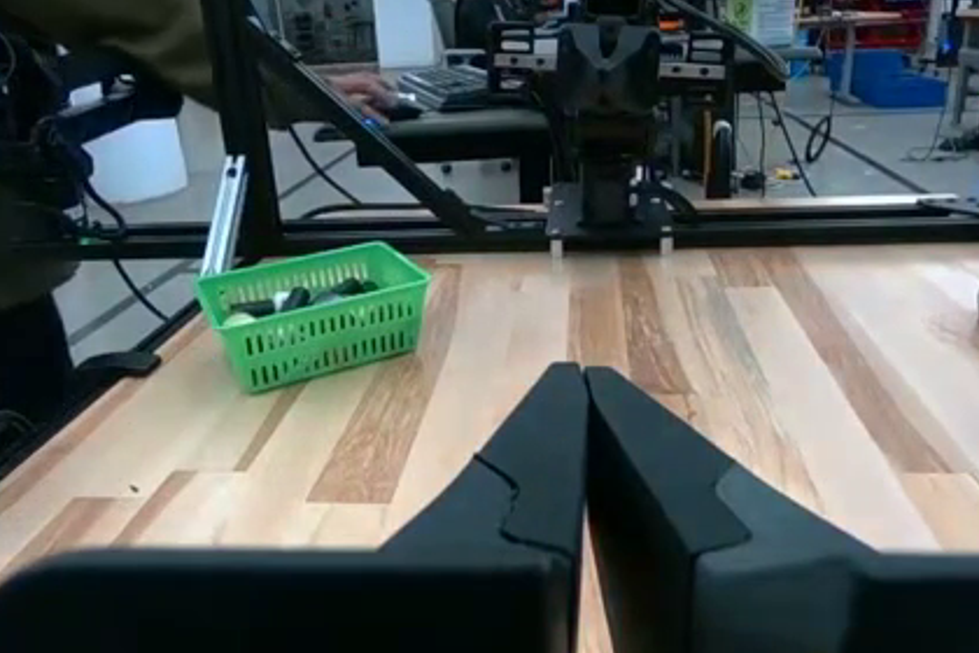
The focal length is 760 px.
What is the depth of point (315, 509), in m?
0.39
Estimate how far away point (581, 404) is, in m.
0.09
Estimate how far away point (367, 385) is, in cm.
51.9
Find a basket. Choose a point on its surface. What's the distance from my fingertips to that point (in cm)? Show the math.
Where the fingertips would meet: pixel (584, 393), depth ≈ 10.9 cm
Basket: pixel (320, 318), depth ≈ 52.1 cm
Ahead = object depth − fingertip depth = 52.1 − 10.9 = 41.2 cm
Right of the fingertips ≈ -14.2 cm
Down from the fingertips ≈ 1.8 cm
Distance = √(ahead² + right² + down²) = √(41.2² + (-14.2)² + 1.8²) = 43.6 cm
